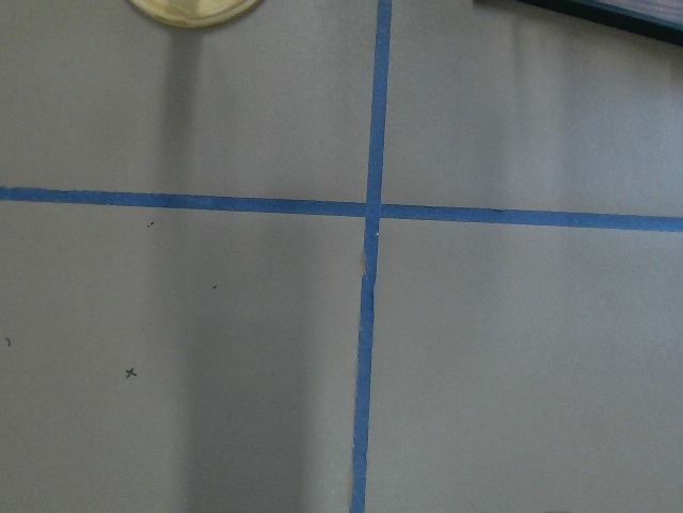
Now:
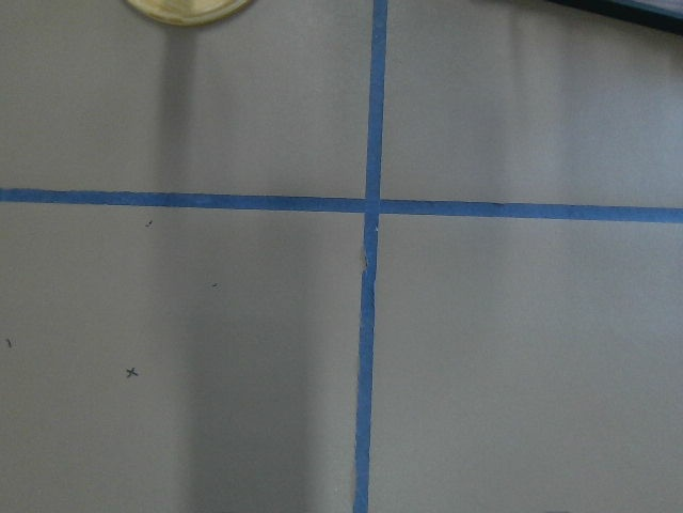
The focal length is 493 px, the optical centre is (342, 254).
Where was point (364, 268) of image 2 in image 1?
[364, 272]
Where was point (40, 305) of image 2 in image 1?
[40, 304]
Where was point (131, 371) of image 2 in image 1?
[130, 371]
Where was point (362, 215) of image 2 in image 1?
[363, 219]
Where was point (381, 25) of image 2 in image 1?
[385, 30]
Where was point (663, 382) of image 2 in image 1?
[659, 389]
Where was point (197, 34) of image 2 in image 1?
[202, 37]
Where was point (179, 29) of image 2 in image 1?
[184, 31]
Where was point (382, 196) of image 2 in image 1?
[383, 200]
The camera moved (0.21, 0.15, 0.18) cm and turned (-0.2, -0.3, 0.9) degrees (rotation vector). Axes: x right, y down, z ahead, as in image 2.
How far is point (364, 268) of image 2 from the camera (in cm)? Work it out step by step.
Match in image 1: (364, 272)
Lens distortion: small
Corrected for the turn = (364, 272) rotated by (0.2, 0.3, -0.9) degrees = (367, 270)
Disparity in x = 367 − 364 = 3 px, too small to triangulate
Depth ≈ 34.7 cm
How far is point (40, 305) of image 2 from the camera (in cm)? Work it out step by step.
Match in image 1: (40, 304)
Lens distortion: small
Corrected for the turn = (40, 304) rotated by (0.2, 0.3, -0.9) degrees = (44, 307)
Disparity in x = 44 − 40 = 4 px, too small to triangulate
Depth ≈ 35.4 cm
